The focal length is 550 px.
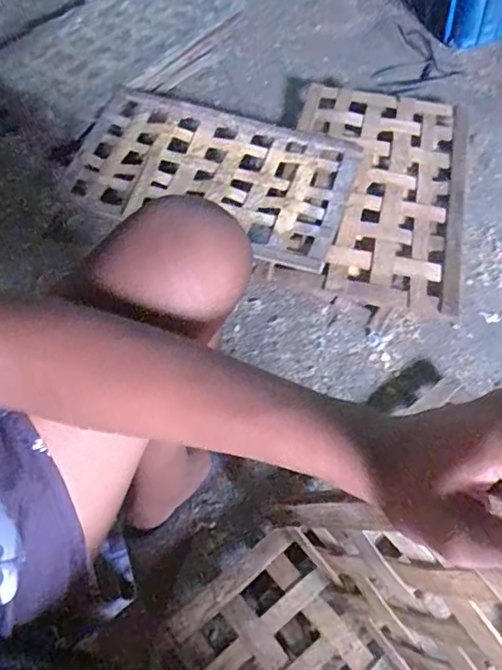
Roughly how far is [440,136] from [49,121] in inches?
31.58

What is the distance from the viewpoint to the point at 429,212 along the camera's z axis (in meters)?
1.01

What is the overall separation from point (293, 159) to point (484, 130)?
0.42 metres

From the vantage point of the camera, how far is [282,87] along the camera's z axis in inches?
48.18

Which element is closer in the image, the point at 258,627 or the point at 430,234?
the point at 258,627

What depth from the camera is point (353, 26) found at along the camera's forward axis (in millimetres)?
1358

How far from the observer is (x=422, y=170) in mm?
1060

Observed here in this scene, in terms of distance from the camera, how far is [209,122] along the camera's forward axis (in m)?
1.09

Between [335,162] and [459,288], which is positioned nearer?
[459,288]

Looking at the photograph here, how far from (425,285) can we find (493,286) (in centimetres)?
12.2

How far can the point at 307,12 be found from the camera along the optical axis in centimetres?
138.6

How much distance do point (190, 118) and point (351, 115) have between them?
330 millimetres

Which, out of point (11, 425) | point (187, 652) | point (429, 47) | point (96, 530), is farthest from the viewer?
point (429, 47)

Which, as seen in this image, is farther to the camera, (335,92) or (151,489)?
(335,92)

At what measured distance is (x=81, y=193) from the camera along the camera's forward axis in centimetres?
104.4

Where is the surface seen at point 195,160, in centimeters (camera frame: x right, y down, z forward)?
(-10.8, -34.1, 106.7)

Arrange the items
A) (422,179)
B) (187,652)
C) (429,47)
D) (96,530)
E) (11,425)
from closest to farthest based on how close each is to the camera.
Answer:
(11,425)
(96,530)
(187,652)
(422,179)
(429,47)

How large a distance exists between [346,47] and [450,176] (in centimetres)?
49.7

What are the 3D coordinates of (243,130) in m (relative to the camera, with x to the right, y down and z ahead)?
(-0.014, -0.410, 1.093)

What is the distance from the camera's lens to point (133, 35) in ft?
4.03

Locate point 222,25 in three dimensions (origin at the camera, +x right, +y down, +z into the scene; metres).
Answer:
(-0.069, -0.737, 1.295)

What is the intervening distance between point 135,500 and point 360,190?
68.0 cm

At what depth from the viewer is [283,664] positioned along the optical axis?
66.1 cm
